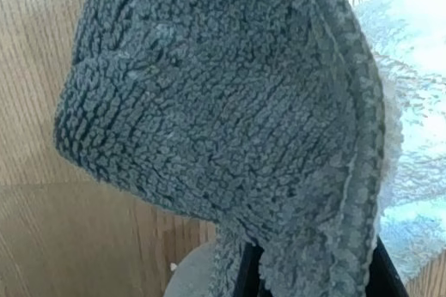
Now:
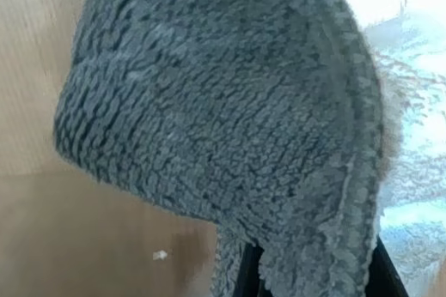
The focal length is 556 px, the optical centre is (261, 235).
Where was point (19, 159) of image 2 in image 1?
[34, 169]
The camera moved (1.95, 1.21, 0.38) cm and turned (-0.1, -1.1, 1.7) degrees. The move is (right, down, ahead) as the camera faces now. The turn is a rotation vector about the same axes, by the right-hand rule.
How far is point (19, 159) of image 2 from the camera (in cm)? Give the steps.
In image 1: (34, 169)
Lens distortion: small
Corrected for the turn = (34, 169) rotated by (0.1, 1.1, -1.7) degrees = (44, 175)
Disparity in x = 44 - 19 = 25 px
Pixels from centre = 44 - 261 = -217 px
Depth = (focal length * move right - pixels from centre * move ahead) / disparity = (556 * 1.95 - (-217) * 0.38) / 25 = (1084.2 - (-82.46)) / 25 = 1166.66 / 25 = 46.7 cm
